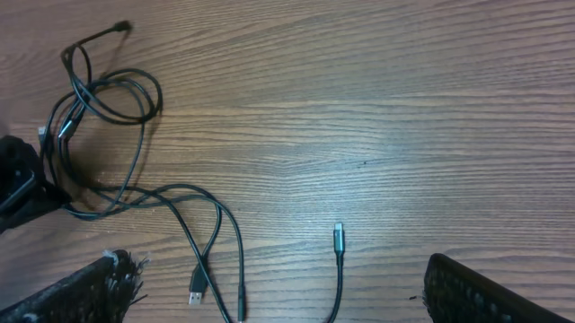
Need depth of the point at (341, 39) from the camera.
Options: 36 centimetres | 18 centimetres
36 centimetres
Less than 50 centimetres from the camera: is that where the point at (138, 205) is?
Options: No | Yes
Yes
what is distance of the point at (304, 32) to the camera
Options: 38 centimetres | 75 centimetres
38 centimetres
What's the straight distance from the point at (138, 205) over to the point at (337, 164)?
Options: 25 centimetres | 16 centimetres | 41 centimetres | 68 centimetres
25 centimetres
